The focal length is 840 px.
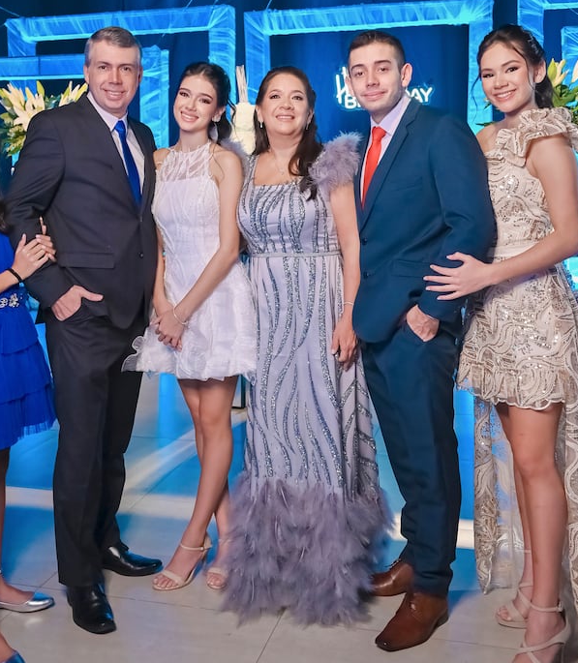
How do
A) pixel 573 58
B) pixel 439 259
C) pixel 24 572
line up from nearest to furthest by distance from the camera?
1. pixel 439 259
2. pixel 24 572
3. pixel 573 58

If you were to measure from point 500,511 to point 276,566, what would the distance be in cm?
71

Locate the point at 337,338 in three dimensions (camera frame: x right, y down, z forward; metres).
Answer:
(0.15, 0.02, 2.54)

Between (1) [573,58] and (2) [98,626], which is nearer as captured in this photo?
(2) [98,626]

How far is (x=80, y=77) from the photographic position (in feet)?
26.3

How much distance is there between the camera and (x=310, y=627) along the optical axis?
2.53m

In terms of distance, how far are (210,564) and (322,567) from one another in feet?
1.83

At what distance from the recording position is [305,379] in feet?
8.47

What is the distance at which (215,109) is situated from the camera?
8.92ft

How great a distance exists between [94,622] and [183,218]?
1.25 m

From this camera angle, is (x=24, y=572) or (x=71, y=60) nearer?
(x=24, y=572)

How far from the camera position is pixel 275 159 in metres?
2.63

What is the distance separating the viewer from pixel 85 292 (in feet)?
8.25

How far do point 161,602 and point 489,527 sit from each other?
106cm

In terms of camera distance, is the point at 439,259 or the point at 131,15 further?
the point at 131,15

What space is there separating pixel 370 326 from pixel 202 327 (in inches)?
23.0

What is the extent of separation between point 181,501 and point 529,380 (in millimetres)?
1867

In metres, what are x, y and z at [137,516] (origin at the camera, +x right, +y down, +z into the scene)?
(-0.62, 0.76, 3.45)

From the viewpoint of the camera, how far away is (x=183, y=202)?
8.65 feet

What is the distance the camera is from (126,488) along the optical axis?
377 centimetres

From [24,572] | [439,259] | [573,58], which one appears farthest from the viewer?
[573,58]

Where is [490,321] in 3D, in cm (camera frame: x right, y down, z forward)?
(55, -3, 230)

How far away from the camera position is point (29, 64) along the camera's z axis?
753cm
